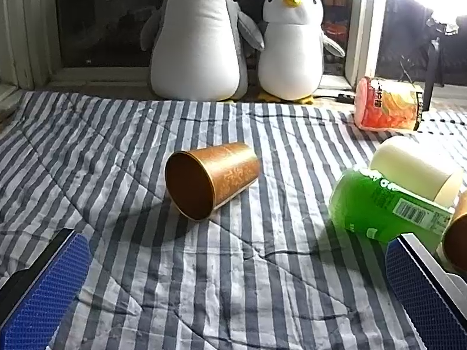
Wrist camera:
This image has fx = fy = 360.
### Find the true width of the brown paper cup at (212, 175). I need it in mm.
About 63 mm, judging by the image.

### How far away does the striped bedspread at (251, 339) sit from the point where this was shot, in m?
I'd say 0.243 m.

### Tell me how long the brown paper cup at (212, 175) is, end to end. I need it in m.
I make the brown paper cup at (212, 175) about 0.099 m.

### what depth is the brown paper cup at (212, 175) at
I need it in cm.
Maybe 34.0 cm.

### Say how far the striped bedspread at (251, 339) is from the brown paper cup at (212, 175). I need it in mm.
It's about 156 mm.

